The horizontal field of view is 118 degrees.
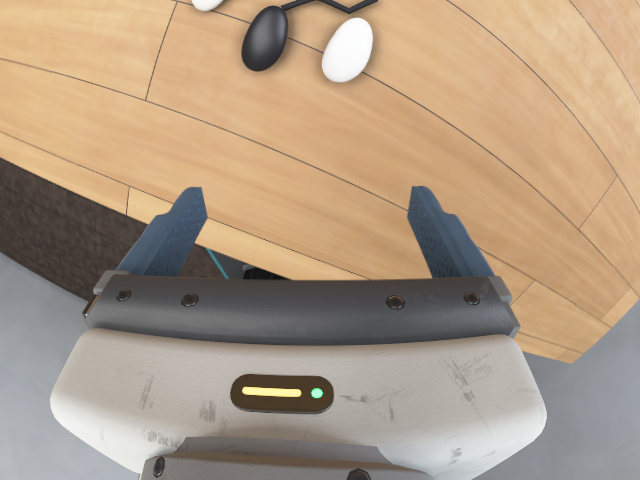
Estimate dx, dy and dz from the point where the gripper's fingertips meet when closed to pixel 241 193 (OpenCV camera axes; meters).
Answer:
(-0.104, -0.045, 0.266)

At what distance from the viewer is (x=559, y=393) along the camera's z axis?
1451 millimetres

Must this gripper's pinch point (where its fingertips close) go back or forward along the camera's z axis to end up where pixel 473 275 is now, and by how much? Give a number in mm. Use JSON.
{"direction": "back", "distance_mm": 65}

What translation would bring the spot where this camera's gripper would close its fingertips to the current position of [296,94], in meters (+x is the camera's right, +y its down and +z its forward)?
(-0.021, -0.157, 0.188)

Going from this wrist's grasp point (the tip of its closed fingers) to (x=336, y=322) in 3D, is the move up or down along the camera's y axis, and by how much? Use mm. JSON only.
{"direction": "down", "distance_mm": 39}

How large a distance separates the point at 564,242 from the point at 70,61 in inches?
35.51

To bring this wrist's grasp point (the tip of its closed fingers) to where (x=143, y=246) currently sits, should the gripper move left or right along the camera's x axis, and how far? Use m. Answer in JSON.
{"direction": "left", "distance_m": 0.063}

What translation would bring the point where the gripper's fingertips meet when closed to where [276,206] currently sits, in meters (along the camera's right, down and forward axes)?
(-0.055, -0.027, 0.278)

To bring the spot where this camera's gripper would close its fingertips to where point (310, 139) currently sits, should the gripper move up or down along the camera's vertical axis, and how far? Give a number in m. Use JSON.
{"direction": "up", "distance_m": 0.108}

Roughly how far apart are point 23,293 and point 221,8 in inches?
88.89

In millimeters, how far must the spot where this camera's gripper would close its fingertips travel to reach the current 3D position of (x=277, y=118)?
249

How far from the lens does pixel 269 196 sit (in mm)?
432

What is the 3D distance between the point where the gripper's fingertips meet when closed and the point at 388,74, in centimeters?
26.5

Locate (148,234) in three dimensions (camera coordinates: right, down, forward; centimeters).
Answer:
(-7.3, -0.2, 11.8)

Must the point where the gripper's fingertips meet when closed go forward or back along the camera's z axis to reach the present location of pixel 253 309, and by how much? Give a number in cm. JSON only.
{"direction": "back", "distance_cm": 9.2}

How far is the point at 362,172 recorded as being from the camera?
0.411 m

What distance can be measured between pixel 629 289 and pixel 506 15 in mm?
853

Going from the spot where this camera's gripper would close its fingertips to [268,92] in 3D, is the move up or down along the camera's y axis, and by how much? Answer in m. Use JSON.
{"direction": "up", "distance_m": 0.160}

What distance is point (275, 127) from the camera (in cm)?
37.5

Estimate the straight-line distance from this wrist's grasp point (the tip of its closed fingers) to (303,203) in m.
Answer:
0.278
